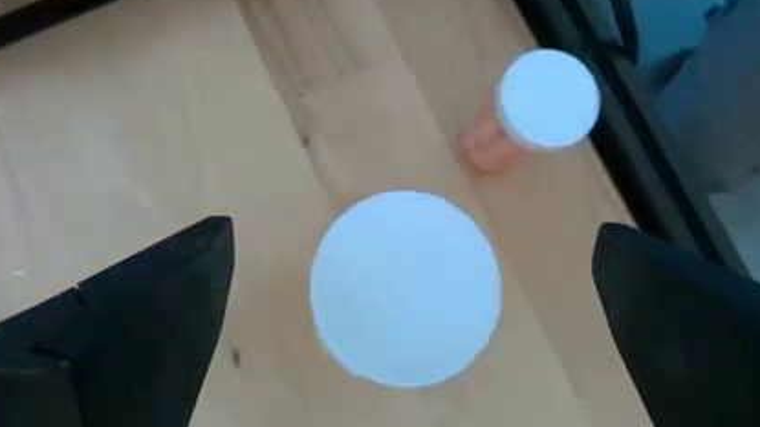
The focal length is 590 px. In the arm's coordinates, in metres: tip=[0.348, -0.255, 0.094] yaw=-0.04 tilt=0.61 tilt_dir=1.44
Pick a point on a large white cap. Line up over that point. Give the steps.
Large white cap: at (405, 286)
Where the gripper would land: (399, 261)
Error right in the image ~ 0.001 m
Error up in the image ~ -0.006 m
Image right, in the arm's axes = (cos(yaw), sin(yaw)) = (cos(-0.04), sin(-0.04)) = (0.999, -0.040)
Image up, in the arm's axes = (-sin(yaw), cos(yaw)) = (0.040, 0.999)
Move = error right * image right + error up * image up = 0.001 * (0.999, -0.040) + (-0.006) * (0.040, 0.999) = (0.001, -0.006) m
Target = tip + move = (0.348, -0.255) + (0.001, -0.006) = (0.349, -0.261) m
Distance to move = sqrt(0.001**2 + (-0.006)**2) = 0.006 m
Lined up before moving (within 0.02 m)? 0.006 < 0.02, so yes
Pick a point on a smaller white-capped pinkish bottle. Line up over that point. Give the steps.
Smaller white-capped pinkish bottle: at (532, 112)
Where the gripper would land: (399, 261)
Error right in the image ~ 0.036 m
Error up in the image ~ 0.037 m
Image right, in the arm's axes = (cos(yaw), sin(yaw)) = (cos(-0.04), sin(-0.04)) = (0.999, -0.040)
Image up, in the arm's axes = (-sin(yaw), cos(yaw)) = (0.040, 0.999)
Move = error right * image right + error up * image up = 0.036 * (0.999, -0.040) + 0.037 * (0.040, 0.999) = (0.037, 0.036) m
Target = tip + move = (0.348, -0.255) + (0.037, 0.036) = (0.385, -0.219) m
Distance to move = sqrt(0.037**2 + 0.036**2) = 0.052 m
Lined up before moving (within 0.02 m)? 0.052 >= 0.02, so no
